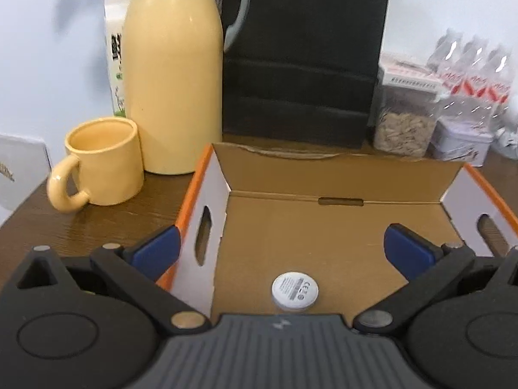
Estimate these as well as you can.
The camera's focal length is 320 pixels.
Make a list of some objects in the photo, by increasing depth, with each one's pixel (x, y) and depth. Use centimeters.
white round puck: [292, 291]; 26.0 cm
yellow mug: [104, 160]; 31.9 cm
clear plastic food container: [410, 96]; 47.0 cm
clear plastic bottle: [499, 71]; 53.5 cm
clear plastic bottle: [448, 48]; 53.8 cm
clear plastic bottle: [475, 108]; 55.8 cm

